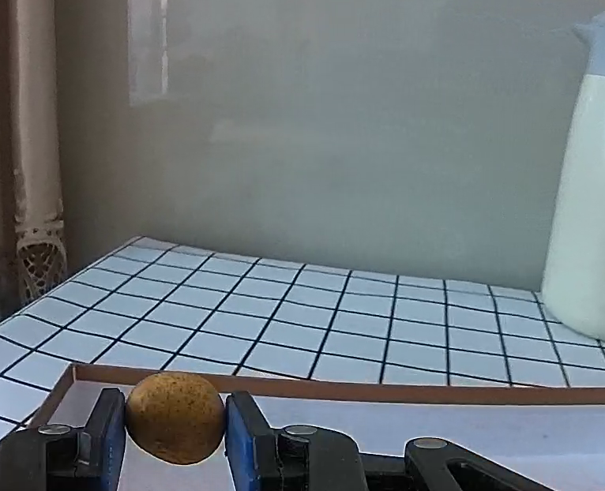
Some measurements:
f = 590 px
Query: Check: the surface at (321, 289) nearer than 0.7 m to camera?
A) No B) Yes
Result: B
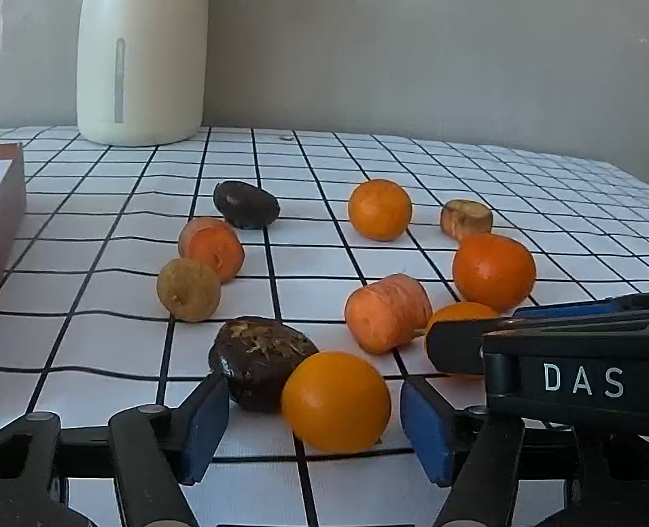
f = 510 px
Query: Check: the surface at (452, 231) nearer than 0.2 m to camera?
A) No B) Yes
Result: A
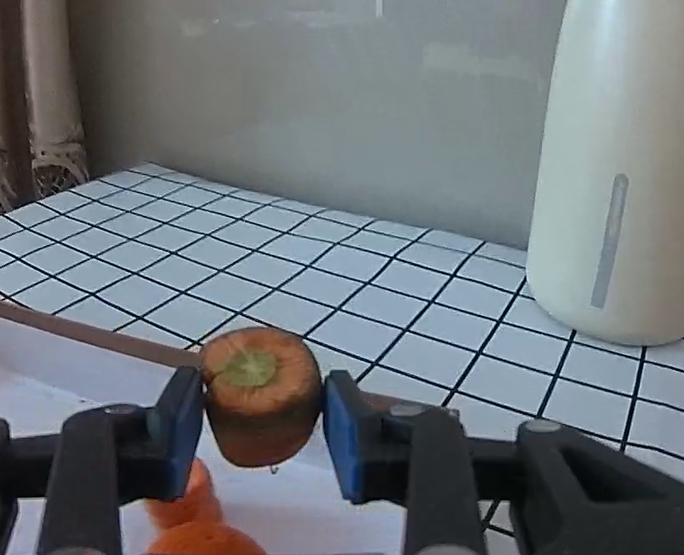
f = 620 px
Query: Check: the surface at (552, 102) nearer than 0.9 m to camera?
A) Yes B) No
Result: A
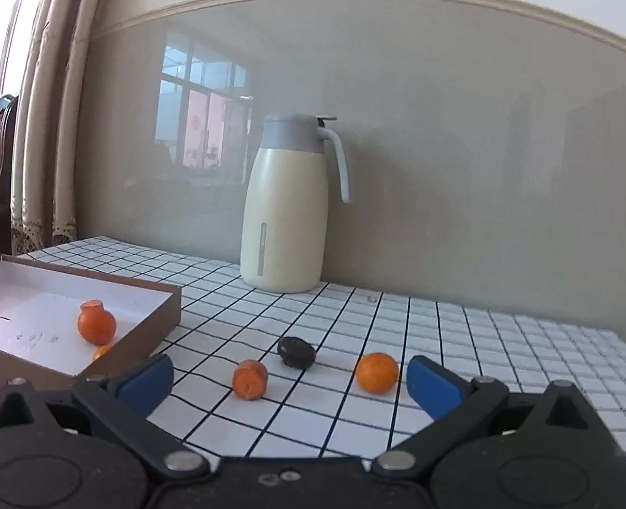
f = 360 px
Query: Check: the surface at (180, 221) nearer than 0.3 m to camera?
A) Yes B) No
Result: B
